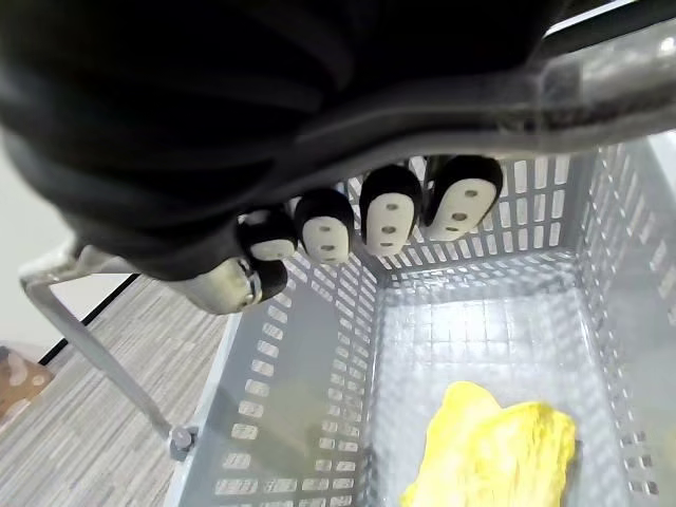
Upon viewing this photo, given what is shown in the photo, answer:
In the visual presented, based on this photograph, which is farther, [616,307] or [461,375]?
[461,375]

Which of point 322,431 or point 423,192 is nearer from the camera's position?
point 423,192

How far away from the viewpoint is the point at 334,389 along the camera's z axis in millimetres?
291

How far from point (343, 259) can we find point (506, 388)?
258mm

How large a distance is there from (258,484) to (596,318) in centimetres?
28.3

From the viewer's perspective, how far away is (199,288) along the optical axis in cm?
8.8

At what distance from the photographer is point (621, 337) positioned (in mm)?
184

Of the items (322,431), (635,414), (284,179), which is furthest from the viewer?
(322,431)

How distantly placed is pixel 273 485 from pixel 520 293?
27.6cm

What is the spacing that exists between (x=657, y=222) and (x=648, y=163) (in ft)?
0.082

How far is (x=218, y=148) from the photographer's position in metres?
0.056

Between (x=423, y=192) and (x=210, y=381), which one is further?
(x=210, y=381)

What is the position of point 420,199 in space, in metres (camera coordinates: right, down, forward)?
(0.025, -0.018, 0.087)

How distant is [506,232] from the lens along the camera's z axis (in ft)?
0.998

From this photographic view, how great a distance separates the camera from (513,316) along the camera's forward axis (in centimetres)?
30.9

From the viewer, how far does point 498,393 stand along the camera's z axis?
282mm

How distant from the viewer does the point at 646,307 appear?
0.145 m

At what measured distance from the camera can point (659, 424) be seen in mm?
140

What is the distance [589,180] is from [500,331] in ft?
0.496

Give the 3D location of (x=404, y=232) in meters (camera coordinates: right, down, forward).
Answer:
(0.022, -0.010, 0.095)

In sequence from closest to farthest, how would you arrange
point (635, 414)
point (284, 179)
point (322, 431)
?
point (284, 179), point (635, 414), point (322, 431)

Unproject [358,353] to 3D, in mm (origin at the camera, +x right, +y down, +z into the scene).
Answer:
(31, 92, 334)

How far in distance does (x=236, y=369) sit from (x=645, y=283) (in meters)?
0.219
